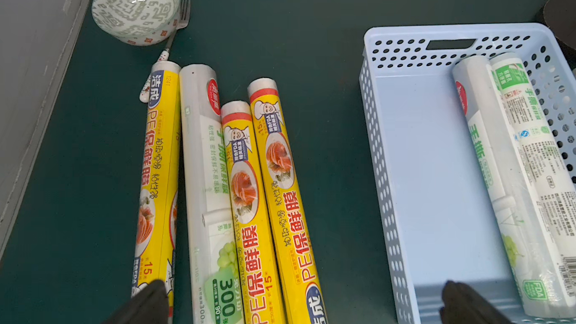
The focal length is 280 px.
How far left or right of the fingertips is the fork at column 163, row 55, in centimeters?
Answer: left: 21.7 centimeters
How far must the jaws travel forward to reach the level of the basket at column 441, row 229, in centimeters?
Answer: 19.8 centimeters
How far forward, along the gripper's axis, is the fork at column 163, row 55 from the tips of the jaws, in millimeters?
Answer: 365 millimeters
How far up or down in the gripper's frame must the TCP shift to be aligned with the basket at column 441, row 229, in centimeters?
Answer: down: 16.1 centimeters
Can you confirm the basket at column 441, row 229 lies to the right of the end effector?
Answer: yes
